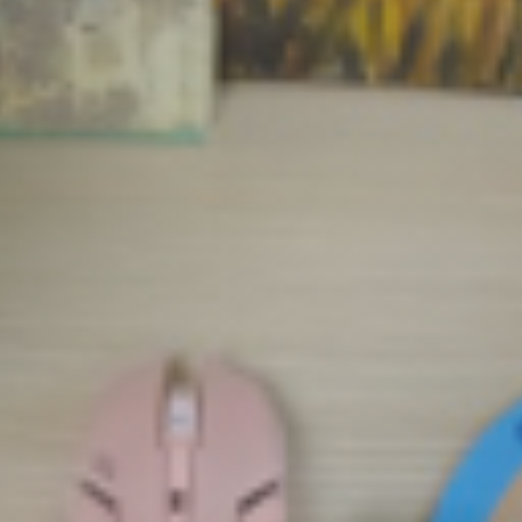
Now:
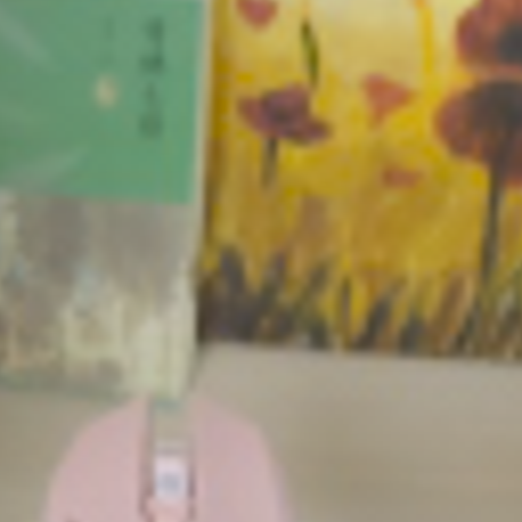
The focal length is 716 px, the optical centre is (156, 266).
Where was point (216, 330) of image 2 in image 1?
[237, 61]
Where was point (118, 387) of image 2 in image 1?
[133, 121]
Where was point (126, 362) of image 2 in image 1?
[141, 88]
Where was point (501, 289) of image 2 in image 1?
out of view
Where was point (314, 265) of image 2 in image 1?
out of view
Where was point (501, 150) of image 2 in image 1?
out of view
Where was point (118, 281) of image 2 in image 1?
out of view
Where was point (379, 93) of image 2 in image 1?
out of view
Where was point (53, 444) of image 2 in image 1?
[61, 186]
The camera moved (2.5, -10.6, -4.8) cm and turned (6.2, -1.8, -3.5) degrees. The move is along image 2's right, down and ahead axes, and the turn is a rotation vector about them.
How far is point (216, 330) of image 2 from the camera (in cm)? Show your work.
Same point in image 1: (237, 61)
Lens distortion: too large to triangulate
Depth by eye ≈ 44.0 cm
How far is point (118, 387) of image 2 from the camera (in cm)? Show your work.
Same point in image 1: (133, 121)
Lens distortion: small
Corrected for the turn = (133, 121) rotated by (-6.2, 1.8, 3.5) degrees = (162, 200)
Disparity in y = 200 - 387 = -187 px
Pixels from centre = 200 - 266 = -66 px
Depth = (focal length × move down - pixels from centre × move ahead) / disparity = (716 × (-10.6) - (-66) × (-4.8)) / (-187) = (-7589.6 - 316.8) / (-187) = -7906.4 / (-187) = 42.3 cm
